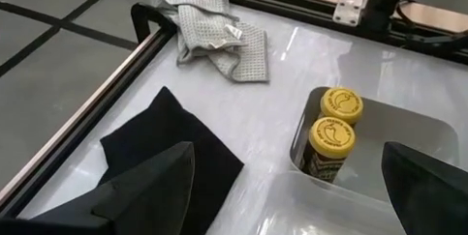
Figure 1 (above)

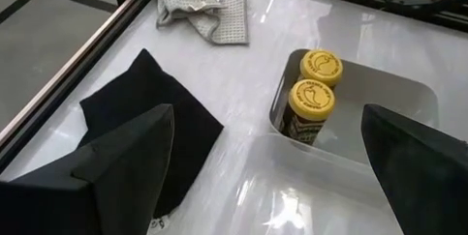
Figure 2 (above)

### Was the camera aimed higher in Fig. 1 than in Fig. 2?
Yes.

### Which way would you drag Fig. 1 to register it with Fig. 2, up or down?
Up.

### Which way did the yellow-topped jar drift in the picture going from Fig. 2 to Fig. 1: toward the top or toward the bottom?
Toward the bottom.

